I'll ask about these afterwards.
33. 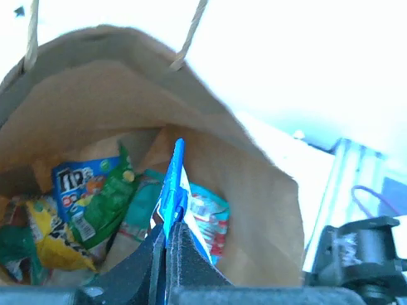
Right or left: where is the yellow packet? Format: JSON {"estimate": "left"}
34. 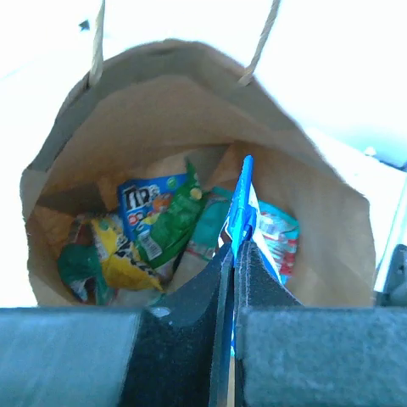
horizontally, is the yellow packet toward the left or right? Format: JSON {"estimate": "left"}
